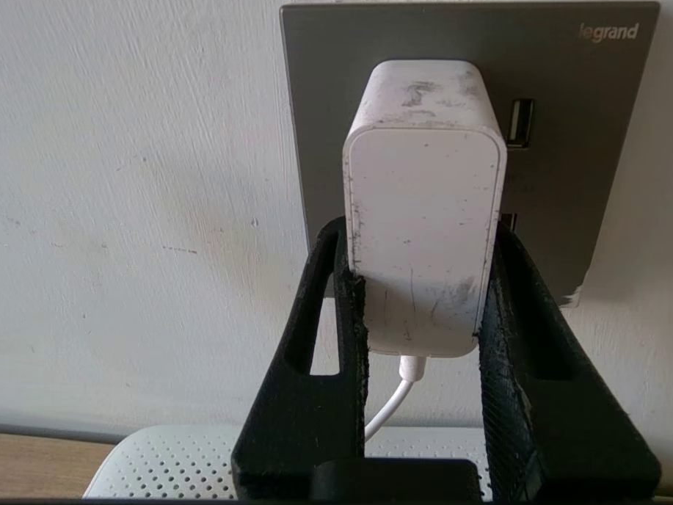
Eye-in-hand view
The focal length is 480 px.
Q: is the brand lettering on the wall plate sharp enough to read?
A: Yes, it's legible and reads "legrand", though the first letter is faint.
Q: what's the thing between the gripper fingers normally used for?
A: It's a plug-in power adapter, used to power or charge a device from a wall outlet.
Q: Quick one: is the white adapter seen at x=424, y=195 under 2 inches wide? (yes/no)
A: Yes
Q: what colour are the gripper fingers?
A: The gripper fingers are black.
